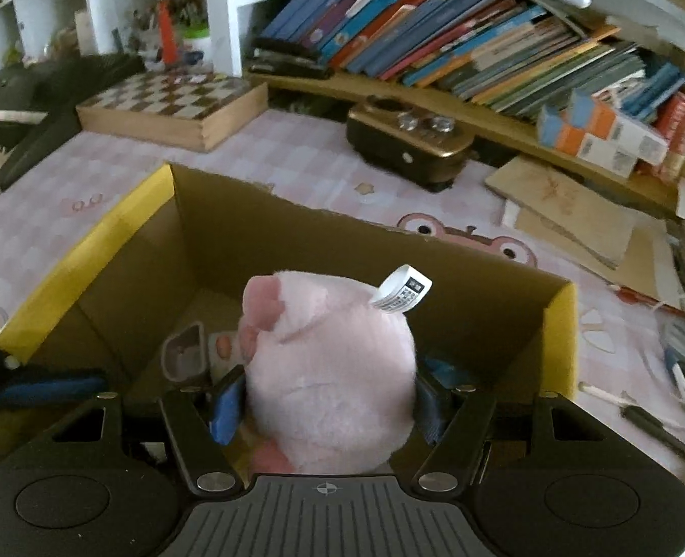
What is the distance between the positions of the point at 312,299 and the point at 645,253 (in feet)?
1.44

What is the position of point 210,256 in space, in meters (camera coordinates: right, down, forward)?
(-0.091, -0.015, 0.249)

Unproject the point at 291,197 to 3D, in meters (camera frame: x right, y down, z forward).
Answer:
(-0.051, -0.081, 0.369)

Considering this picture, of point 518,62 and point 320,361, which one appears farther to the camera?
point 518,62

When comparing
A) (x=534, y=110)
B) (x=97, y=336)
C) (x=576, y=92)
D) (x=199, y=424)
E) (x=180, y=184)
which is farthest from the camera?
(x=534, y=110)

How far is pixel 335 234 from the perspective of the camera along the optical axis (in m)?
0.19

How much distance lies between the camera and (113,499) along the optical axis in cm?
4.5

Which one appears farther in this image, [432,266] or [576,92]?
[576,92]

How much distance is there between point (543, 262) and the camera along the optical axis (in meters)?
0.33

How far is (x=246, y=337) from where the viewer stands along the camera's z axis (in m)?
0.11

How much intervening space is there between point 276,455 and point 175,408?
42 millimetres

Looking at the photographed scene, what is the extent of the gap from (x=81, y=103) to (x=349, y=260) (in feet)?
1.81

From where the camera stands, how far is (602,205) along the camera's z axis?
0.39 metres

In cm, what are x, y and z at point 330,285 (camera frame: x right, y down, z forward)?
(-0.4, 0.2, 11.5)

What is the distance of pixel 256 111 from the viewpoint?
0.48 metres

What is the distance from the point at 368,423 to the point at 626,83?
0.54m

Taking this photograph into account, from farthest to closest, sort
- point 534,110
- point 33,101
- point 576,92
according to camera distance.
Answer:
1. point 33,101
2. point 534,110
3. point 576,92

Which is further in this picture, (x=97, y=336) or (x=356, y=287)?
(x=97, y=336)

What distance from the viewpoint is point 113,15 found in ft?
1.88

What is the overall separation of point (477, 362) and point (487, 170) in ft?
0.96

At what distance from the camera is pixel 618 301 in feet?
1.00

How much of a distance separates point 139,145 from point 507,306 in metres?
0.47

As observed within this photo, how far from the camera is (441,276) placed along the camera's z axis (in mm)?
185
